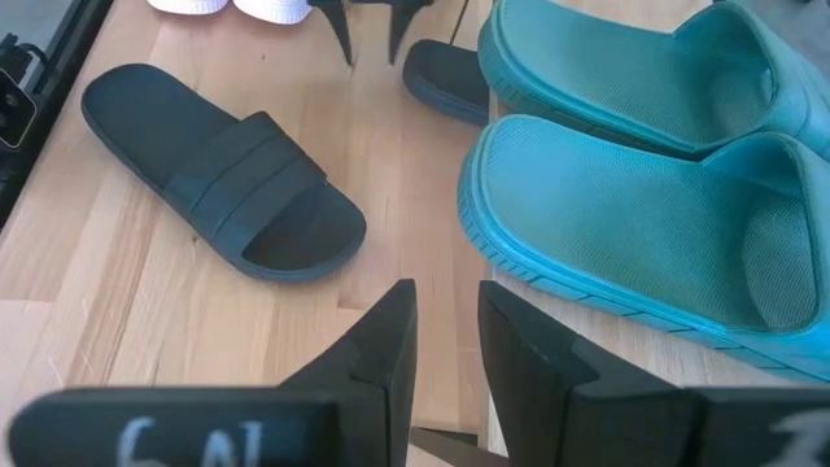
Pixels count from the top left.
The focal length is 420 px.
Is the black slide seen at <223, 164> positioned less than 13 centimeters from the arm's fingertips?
no

